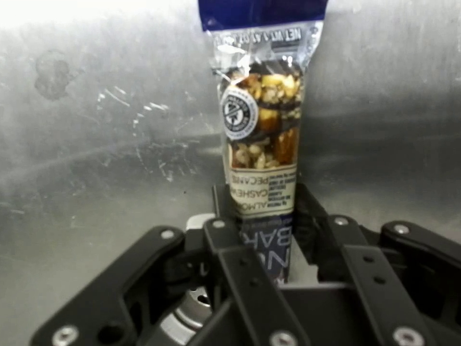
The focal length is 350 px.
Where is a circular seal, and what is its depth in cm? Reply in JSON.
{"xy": [238, 104], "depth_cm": 13.0}
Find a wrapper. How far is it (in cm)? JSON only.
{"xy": [263, 32], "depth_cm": 12.1}
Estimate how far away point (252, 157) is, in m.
0.137
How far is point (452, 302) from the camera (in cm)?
10.5
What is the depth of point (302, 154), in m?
0.168
